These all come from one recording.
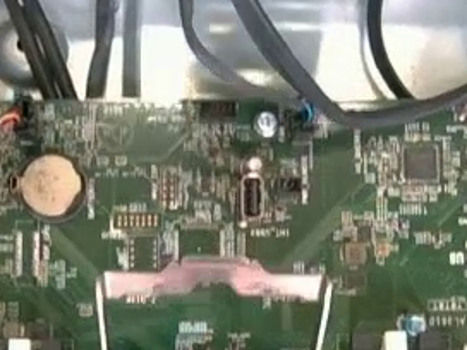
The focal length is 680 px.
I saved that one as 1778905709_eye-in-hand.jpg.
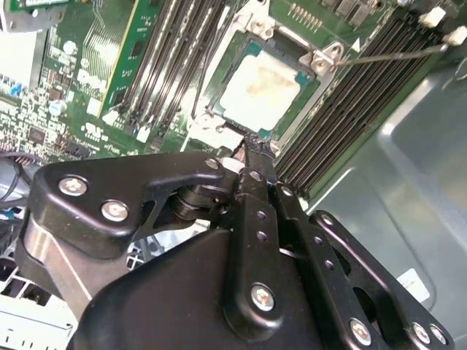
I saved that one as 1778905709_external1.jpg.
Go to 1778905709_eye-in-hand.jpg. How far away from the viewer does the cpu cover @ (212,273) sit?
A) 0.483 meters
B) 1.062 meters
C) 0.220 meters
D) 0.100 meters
C
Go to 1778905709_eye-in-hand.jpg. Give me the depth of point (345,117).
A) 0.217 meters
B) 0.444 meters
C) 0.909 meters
A
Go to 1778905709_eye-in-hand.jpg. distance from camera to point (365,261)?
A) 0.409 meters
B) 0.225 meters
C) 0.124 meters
B
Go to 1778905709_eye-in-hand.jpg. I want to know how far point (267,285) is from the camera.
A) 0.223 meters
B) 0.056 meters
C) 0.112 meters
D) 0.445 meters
A
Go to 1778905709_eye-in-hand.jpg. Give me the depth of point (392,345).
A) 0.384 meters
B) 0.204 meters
B
